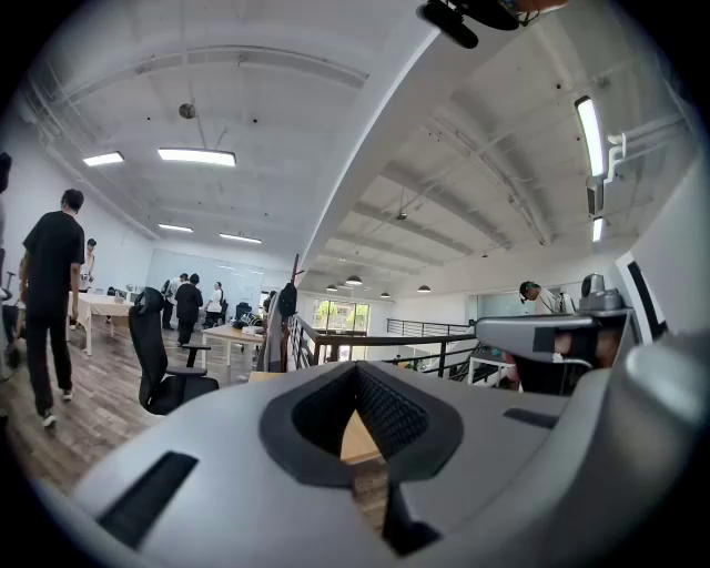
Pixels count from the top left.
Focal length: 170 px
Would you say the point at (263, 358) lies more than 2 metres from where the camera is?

nope

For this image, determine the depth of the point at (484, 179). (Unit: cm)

around 220.3 centimetres

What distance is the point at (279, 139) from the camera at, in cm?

around 199.3 centimetres

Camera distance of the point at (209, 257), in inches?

around 168.9 inches

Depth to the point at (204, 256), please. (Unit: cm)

around 421.2 centimetres

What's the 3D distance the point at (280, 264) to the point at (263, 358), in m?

around 4.570 metres

